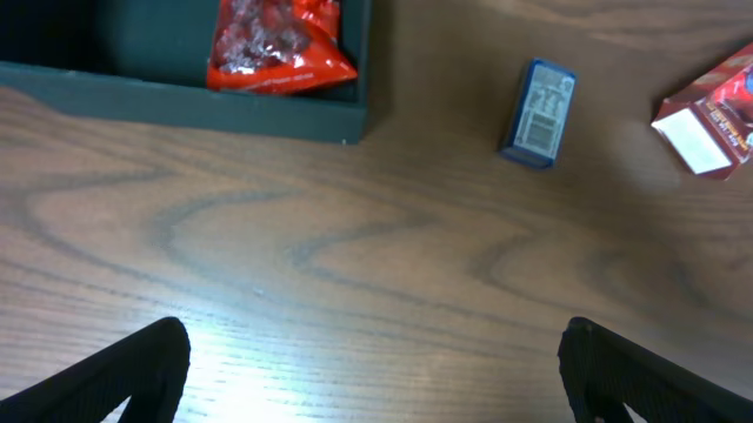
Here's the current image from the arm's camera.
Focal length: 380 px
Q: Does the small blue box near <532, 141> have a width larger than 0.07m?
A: nope
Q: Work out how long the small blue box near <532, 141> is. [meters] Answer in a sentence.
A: That's around 0.08m.
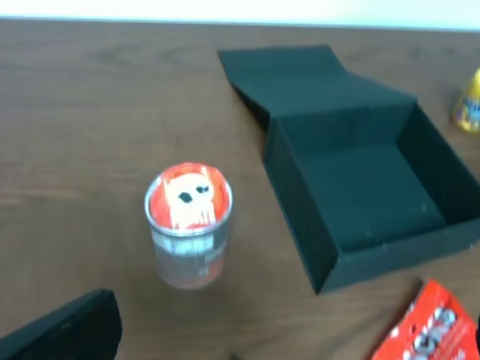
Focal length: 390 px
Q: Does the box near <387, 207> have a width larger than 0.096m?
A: yep
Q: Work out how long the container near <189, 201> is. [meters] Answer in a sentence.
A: That's around 0.12m.
